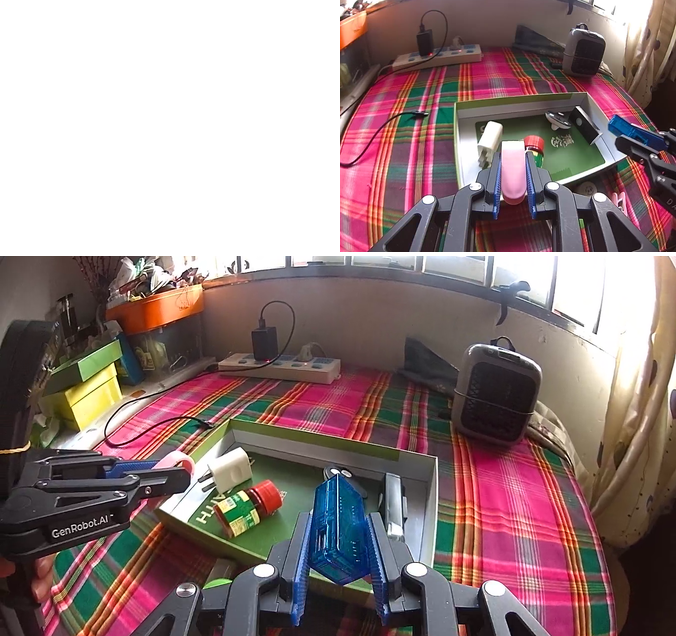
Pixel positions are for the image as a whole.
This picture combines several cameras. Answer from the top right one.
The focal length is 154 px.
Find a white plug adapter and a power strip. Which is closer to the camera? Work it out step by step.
White plug adapter: at (490, 139), depth ≈ 17.9 cm
Power strip: at (437, 57), depth ≈ 34.7 cm
Depths: 17.9 < 34.7
Closer: white plug adapter
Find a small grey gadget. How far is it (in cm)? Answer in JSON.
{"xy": [558, 119], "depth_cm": 23.1}
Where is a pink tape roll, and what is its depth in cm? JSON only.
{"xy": [512, 169], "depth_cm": 10.3}
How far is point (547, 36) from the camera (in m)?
0.48
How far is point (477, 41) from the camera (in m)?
0.45
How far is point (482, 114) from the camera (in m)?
0.24
